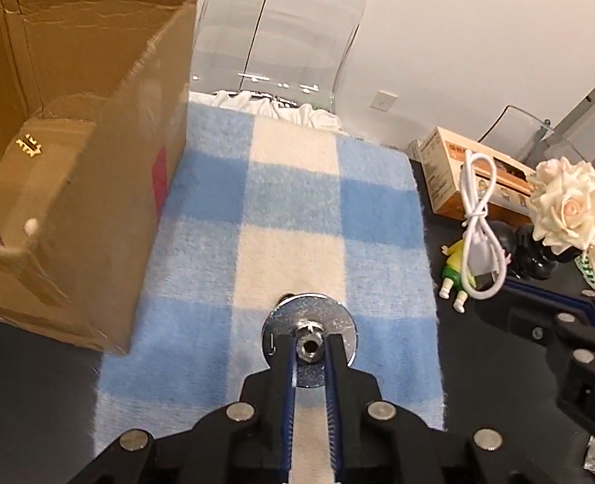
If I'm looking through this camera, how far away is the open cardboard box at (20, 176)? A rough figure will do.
That's 332mm.

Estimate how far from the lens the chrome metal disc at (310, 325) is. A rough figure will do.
The camera is 133mm from the chrome metal disc at (310, 325).

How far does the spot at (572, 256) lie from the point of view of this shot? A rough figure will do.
I'd say 361mm.

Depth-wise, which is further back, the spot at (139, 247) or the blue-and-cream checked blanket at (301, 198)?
The blue-and-cream checked blanket at (301, 198) is farther.

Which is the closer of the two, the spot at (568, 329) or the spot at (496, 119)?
The spot at (568, 329).

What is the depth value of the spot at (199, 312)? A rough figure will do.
339mm or so.

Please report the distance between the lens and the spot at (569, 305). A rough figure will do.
It's 111mm away.

